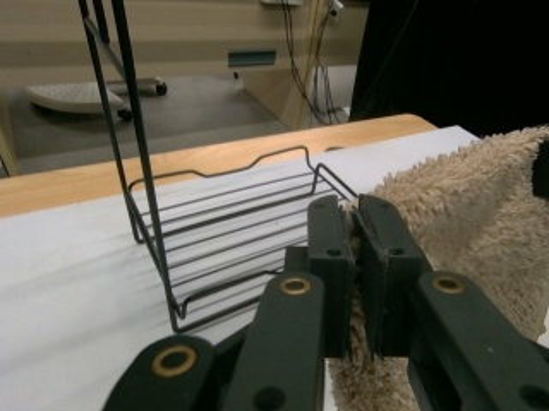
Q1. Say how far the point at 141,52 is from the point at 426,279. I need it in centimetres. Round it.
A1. ~145 cm.

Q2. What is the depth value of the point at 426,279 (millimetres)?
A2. ~69 mm.

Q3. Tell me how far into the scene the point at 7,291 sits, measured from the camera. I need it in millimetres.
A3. ~301 mm.

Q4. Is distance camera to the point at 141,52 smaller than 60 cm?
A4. Nope.

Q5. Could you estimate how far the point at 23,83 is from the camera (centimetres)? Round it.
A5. ~122 cm.

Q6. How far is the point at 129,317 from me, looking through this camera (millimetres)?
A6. ~292 mm.

